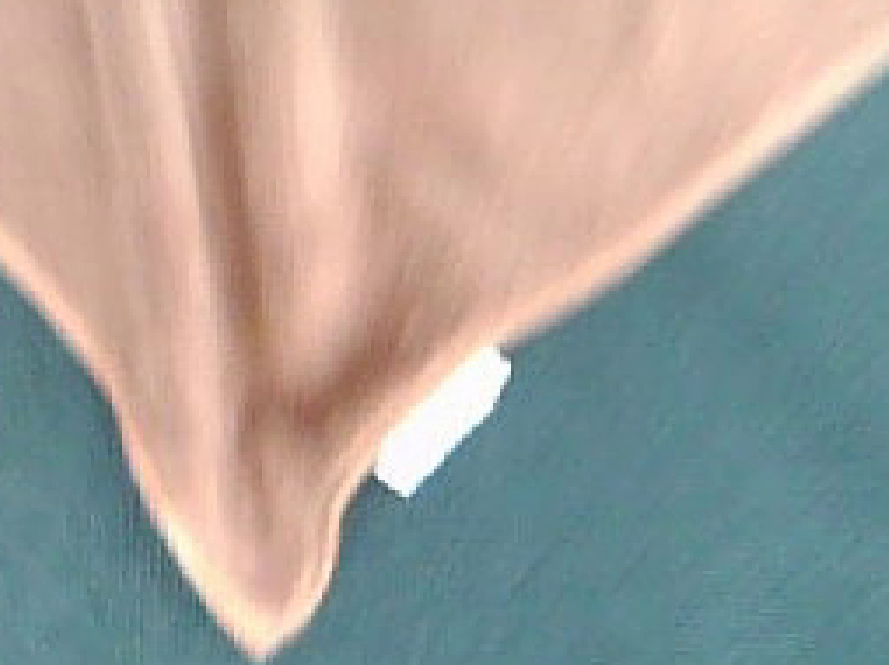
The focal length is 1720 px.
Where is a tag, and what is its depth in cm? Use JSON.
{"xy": [411, 453], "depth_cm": 35.8}
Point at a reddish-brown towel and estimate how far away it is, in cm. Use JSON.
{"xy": [316, 22], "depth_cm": 34.7}
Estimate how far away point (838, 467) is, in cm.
36.1
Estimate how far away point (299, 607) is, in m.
0.359
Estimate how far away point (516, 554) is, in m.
0.361
